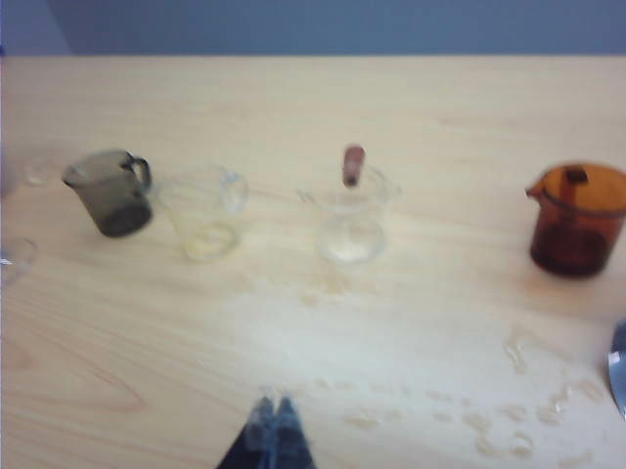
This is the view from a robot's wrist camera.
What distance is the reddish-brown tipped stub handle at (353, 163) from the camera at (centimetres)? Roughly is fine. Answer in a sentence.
The reddish-brown tipped stub handle at (353, 163) has a depth from the camera of 37 centimetres.
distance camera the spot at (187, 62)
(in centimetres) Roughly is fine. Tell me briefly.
The spot at (187, 62) is at a depth of 77 centimetres.
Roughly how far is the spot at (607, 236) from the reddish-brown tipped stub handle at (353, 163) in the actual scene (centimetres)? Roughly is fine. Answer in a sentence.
The vector from the spot at (607, 236) to the reddish-brown tipped stub handle at (353, 163) has a length of 19 centimetres.
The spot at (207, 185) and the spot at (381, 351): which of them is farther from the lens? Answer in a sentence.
Given the spot at (207, 185) and the spot at (381, 351), the farther one from the lens is the spot at (207, 185).
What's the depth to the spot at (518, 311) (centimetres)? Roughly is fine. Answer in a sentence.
The spot at (518, 311) has a depth from the camera of 29 centimetres.
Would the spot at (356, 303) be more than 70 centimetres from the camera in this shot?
No.
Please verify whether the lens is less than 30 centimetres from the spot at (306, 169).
No.
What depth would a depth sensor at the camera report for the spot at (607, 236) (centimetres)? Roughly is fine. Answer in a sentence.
Measured from the camera, the spot at (607, 236) is 28 centimetres away.
